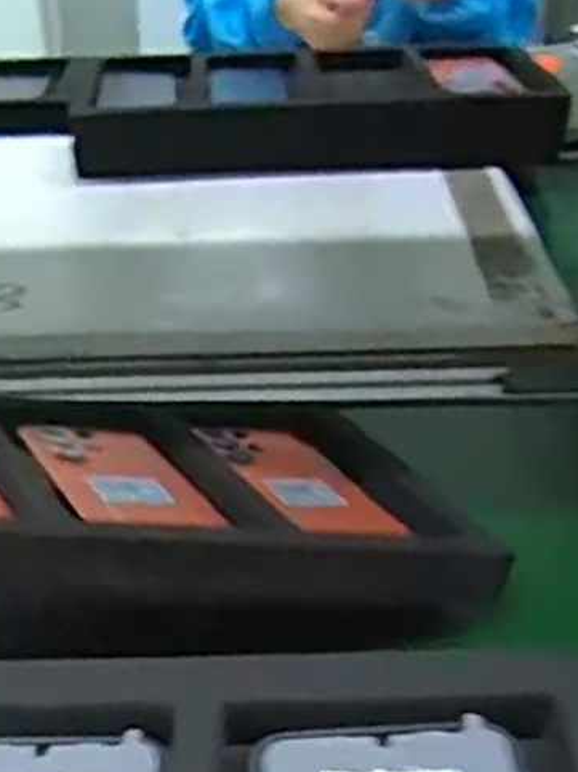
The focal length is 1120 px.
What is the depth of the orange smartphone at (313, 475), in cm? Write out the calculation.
Edges: (193, 430), (408, 534)
Real size parallel to the image plane ≈ 14.0 cm
Size in the image = √((408 − 193)² + (534 − 430)²) = 239 px
Depth = focal length × real size / size in the image = 1120 × 14.0 / 239 = 65.6 cm
